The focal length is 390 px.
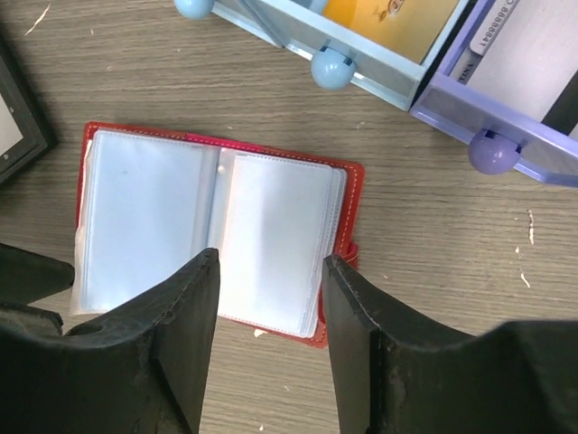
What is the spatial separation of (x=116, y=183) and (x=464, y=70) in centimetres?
17.7

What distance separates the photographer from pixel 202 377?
11.2cm

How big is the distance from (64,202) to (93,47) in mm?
101

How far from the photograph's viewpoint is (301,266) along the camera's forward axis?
211mm

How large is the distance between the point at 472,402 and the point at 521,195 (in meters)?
0.180

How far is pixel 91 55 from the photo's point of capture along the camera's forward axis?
23.8 cm

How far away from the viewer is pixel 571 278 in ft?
0.628

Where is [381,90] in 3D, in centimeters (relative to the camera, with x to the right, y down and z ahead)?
(4.6, -6.3, 19.7)

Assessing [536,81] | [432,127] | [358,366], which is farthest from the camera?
[432,127]

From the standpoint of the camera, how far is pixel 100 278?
0.201 meters

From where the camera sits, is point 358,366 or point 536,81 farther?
point 536,81

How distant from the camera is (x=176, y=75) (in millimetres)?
226

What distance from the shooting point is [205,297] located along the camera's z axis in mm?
113

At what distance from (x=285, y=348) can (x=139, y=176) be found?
0.127 metres

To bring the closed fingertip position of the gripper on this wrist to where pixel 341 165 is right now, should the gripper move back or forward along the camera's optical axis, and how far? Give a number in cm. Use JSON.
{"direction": "forward", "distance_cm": 5.6}

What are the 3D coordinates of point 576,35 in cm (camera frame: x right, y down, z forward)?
(12.0, -7.6, 16.5)

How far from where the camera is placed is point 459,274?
203mm

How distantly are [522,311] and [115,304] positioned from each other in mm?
210

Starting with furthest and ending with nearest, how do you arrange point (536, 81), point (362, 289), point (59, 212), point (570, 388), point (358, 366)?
point (59, 212) → point (536, 81) → point (362, 289) → point (358, 366) → point (570, 388)

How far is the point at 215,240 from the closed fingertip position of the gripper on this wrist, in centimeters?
7.8

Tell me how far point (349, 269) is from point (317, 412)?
147 mm

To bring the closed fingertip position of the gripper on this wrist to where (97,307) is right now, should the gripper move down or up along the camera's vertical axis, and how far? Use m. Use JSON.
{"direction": "down", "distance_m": 0.031}

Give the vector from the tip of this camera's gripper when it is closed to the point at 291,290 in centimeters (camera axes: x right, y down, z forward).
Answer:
(0.9, 2.3, 6.5)

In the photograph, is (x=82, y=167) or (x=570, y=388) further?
(x=82, y=167)

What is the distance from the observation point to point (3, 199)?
0.266 metres

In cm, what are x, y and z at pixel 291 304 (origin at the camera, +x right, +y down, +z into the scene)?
(0.1, 4.8, 21.6)

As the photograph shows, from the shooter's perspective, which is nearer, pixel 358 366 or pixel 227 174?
pixel 358 366
